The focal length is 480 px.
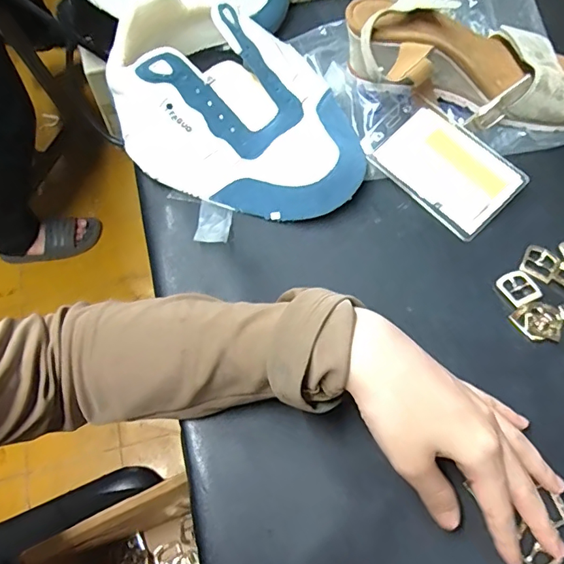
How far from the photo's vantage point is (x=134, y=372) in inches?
12.07

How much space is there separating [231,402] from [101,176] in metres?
0.979

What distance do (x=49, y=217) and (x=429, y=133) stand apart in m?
0.955

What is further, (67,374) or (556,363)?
(556,363)

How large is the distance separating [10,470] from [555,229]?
3.376 feet

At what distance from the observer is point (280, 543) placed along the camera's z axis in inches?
12.09

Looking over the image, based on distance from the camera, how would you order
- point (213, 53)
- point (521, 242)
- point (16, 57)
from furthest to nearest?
point (16, 57)
point (213, 53)
point (521, 242)

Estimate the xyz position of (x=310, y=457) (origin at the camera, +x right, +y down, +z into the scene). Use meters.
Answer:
(0.018, 0.116, 0.326)

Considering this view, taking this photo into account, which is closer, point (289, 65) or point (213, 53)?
point (289, 65)

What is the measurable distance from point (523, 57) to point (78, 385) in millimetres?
446

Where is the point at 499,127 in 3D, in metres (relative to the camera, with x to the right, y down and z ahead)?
(0.191, -0.137, 0.435)

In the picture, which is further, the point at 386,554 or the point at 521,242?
the point at 521,242

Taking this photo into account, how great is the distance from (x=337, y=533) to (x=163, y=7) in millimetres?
430

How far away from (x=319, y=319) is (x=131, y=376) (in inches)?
5.08

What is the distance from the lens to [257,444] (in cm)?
33.3

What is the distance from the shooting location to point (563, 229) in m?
0.401

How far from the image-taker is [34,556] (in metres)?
0.373

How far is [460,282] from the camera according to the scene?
1.264 feet

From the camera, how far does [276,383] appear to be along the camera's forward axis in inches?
11.02

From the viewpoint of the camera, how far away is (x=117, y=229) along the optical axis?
119.5cm

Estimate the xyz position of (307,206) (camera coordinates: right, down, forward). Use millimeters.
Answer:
(20, -63, 399)

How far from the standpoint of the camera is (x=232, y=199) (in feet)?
1.350

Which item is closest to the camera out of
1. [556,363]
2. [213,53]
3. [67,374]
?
[67,374]
